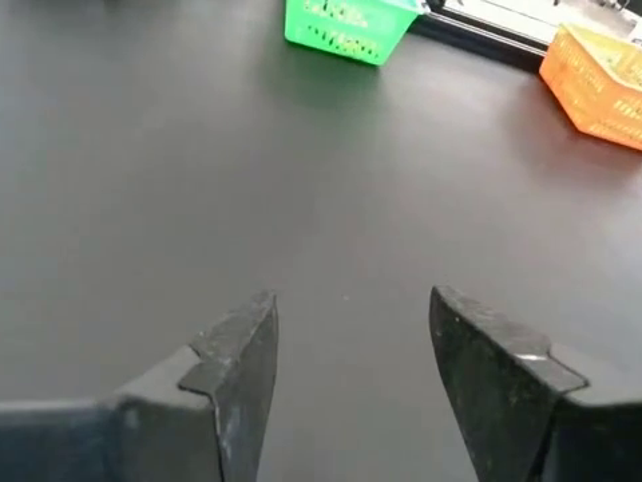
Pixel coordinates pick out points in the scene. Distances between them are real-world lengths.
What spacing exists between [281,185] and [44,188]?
0.111 m

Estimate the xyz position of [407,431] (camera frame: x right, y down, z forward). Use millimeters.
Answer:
(32, 70, 161)

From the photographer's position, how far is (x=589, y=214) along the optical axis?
0.317 metres

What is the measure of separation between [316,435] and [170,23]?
12.55 inches

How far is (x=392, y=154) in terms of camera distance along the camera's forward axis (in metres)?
0.293

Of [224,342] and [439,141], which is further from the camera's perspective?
[439,141]

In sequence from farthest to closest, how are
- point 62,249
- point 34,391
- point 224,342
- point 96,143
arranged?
point 96,143
point 62,249
point 34,391
point 224,342

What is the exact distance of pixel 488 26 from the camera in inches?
20.42

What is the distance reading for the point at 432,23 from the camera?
1.572 feet

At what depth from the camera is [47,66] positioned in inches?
9.73

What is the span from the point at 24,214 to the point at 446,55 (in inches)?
17.01

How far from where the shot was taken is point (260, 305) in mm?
94

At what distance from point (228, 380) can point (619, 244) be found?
0.324m

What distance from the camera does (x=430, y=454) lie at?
0.158m

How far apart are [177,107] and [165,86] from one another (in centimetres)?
2.4

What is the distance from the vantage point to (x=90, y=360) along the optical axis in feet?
0.471

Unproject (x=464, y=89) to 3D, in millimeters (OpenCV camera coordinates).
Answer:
(138, -145, 415)

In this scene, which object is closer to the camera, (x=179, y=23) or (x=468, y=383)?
(x=468, y=383)

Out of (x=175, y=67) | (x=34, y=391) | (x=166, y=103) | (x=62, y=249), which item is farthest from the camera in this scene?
(x=175, y=67)

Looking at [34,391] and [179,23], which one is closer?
[34,391]

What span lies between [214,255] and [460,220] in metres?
0.152

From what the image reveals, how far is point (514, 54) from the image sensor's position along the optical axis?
1.636 feet

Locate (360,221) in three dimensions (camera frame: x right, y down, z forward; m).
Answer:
(0.021, -0.011, 0.235)
